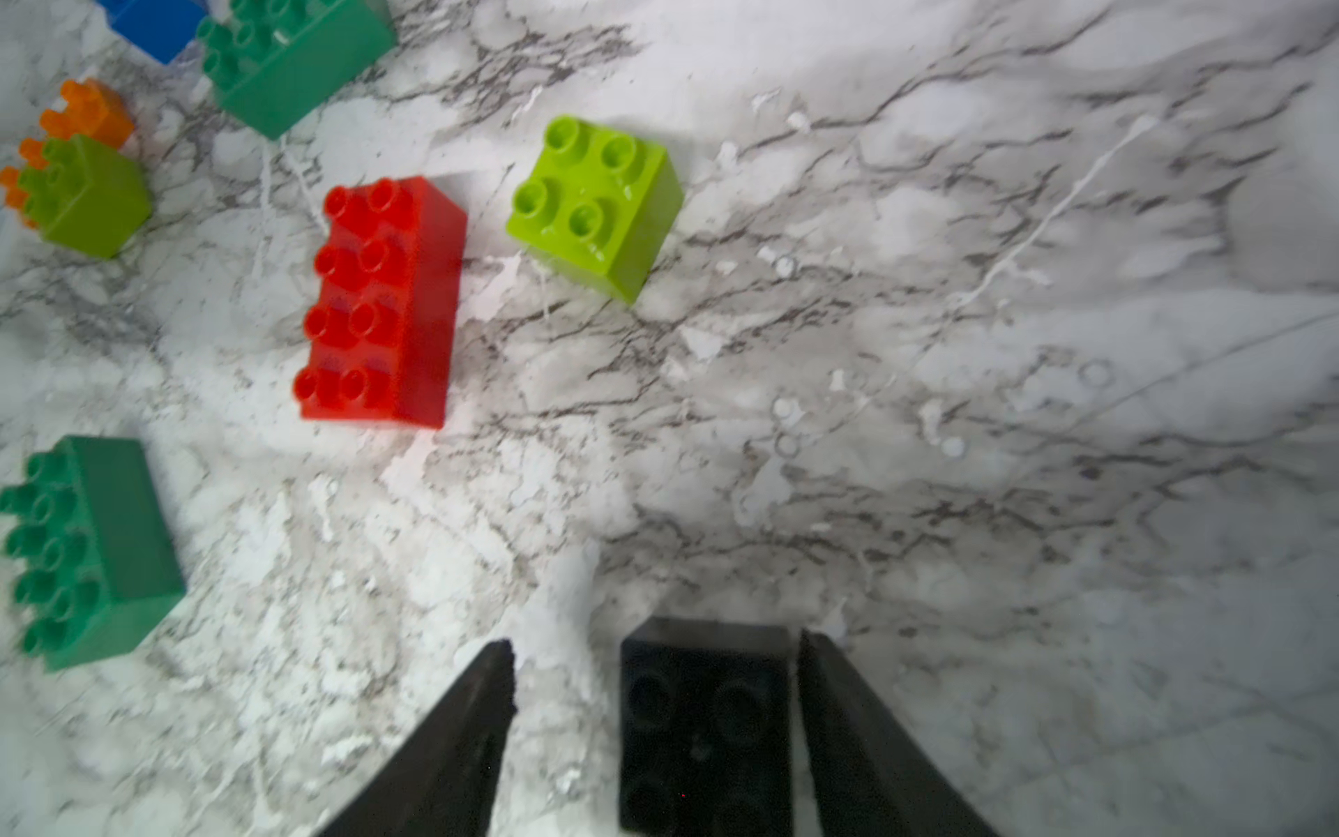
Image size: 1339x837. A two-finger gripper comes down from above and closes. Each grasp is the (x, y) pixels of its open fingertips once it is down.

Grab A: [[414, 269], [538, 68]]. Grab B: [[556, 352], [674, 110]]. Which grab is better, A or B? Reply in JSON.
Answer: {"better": "B", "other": "misses"}

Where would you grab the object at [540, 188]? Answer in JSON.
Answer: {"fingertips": [[580, 378], [624, 97]]}

